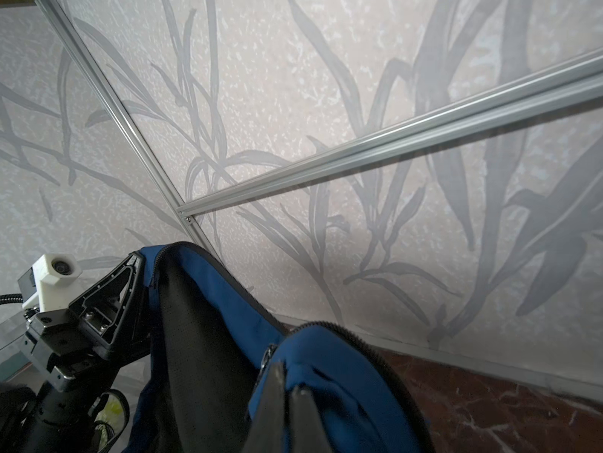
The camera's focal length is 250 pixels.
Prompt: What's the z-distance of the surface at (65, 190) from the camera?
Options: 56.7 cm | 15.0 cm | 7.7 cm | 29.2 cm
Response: 56.7 cm

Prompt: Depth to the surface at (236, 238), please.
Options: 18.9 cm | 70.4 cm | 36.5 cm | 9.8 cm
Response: 70.4 cm

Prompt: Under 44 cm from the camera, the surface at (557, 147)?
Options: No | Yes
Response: Yes

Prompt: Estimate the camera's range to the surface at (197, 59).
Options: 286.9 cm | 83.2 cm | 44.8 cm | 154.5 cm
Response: 44.8 cm

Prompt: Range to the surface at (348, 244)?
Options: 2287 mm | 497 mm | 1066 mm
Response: 497 mm

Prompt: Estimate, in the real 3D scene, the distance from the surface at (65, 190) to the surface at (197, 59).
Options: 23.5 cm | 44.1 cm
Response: 44.1 cm

